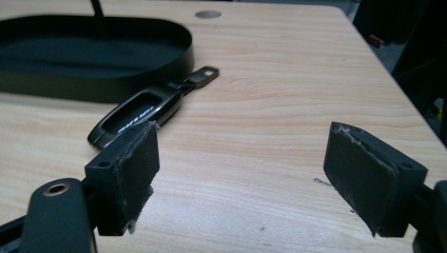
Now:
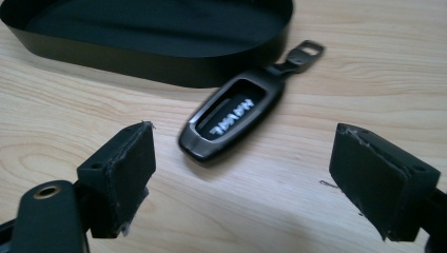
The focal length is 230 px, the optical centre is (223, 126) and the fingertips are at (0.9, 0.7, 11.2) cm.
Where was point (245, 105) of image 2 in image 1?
[147, 110]
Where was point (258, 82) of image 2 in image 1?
[157, 93]
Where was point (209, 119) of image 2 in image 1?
[117, 121]
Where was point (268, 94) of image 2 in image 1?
[164, 100]
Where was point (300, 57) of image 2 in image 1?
[198, 76]
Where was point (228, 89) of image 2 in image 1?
[132, 99]
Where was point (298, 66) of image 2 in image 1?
[196, 83]
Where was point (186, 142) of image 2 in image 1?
[93, 139]
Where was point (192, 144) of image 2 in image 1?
[98, 139]
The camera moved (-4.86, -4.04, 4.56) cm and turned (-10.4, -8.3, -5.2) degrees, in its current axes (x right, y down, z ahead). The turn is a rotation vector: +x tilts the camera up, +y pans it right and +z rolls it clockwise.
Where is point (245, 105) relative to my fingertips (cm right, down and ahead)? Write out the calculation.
Match in image 1: (147, 110)
Lens distortion: small
Corrected for the turn = (147, 110) rotated by (10.4, 8.3, 5.2) degrees = (184, 63)
Disparity in x = 184 − 245 = -61 px
Pixels from centre = 184 − 223 = -39 px
Depth = (focal length × move right − pixels from centre × move ahead) ÷ disparity = (230 × (-4.86) − (-39) × 4.56) ÷ (-61) = (-1117.8 − (-177.84)) ÷ (-61) = -939.96 ÷ (-61) = 15.4 cm
Right of the camera = (x − centre x) × depth ÷ focal length = (245 − 223) × 15.4 ÷ 230 = 1.5 cm
Down from the camera = (y − centre y) × depth ÷ focal length = (105 − 126) × 15.4 ÷ 230 = -1.4 cm
From the fingertips = (right, down, depth) − fingertips = (1.5, -1.4, 15.4) − (0.9, 0.7, 11.2) = (0.6, -2.1, 4.2) cm
Is that point where the fingertips would close? no
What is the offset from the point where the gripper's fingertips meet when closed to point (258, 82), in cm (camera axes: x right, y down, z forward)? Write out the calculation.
Match in image 1: (157, 93)
Lens distortion: small
Corrected for the turn = (157, 93) rotated by (10.4, 8.3, 5.2) degrees = (195, 46)
Disparity in x = 195 − 258 = -63 px
Pixels from centre = 195 − 223 = -28 px
Depth = (focal length × move right − pixels from centre × move ahead) ÷ disparity = (230 × (-4.86) − (-28) × 4.56) ÷ (-63) = (-1117.8 − (-127.68)) ÷ (-63) = -990.12 ÷ (-63) = 15.7 cm
Right of the camera = (x − centre x) × depth ÷ focal length = (258 − 223) × 15.7 ÷ 230 = 2.4 cm
Down from the camera = (y − centre y) × depth ÷ focal length = (82 − 126) × 15.7 ÷ 230 = -3.0 cm
From the fingertips = (right, down, depth) − fingertips = (2.4, -3.0, 15.7) − (0.9, 0.7, 11.2) = (1.5, -3.7, 4.5) cm
Is that point where the fingertips would close? no
